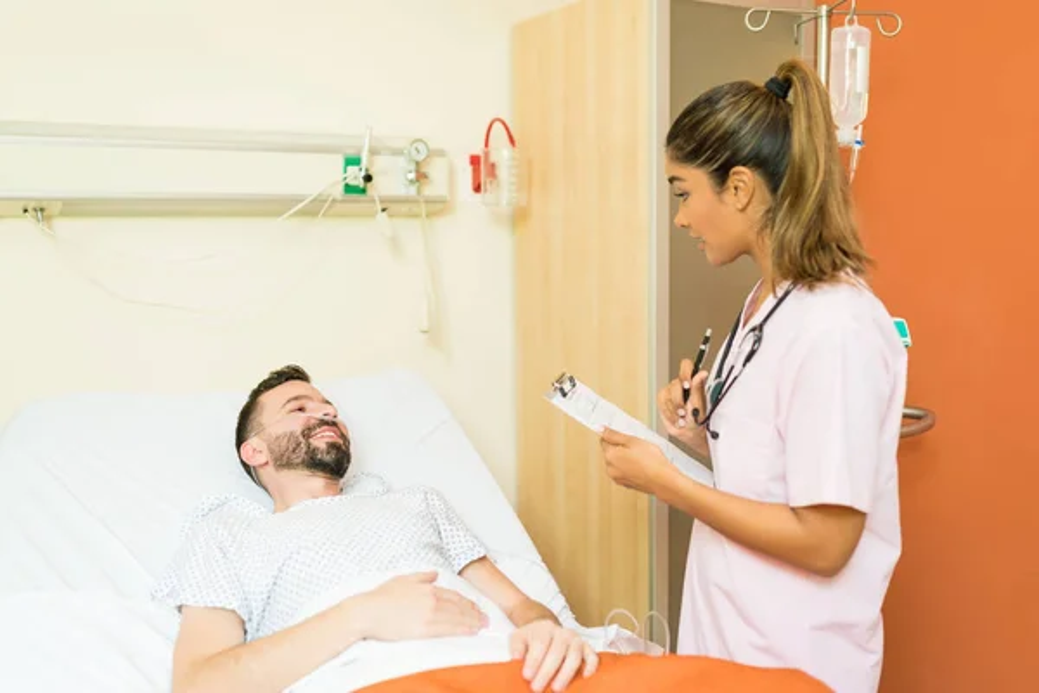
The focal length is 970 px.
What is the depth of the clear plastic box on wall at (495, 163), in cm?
249.2
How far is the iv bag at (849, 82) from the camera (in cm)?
204.7
